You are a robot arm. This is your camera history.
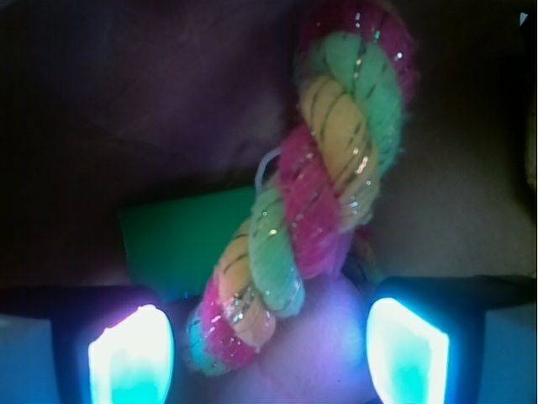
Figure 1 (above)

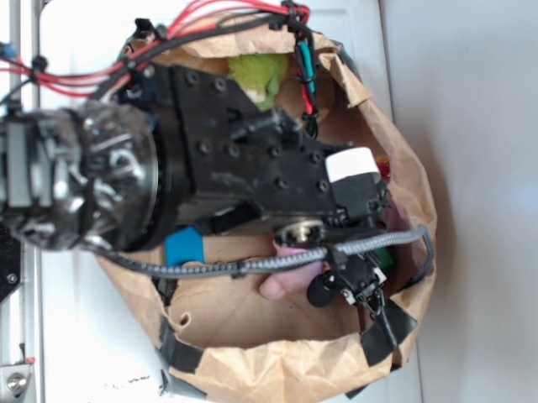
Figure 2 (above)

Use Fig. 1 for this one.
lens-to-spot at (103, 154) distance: 8.8 cm.
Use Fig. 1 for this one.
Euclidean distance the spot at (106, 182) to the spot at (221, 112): 4.4 cm.
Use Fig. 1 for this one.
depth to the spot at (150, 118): 8.7 cm.
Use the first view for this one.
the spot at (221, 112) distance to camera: 8.7 cm.
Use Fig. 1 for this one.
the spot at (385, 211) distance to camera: 9.3 cm.
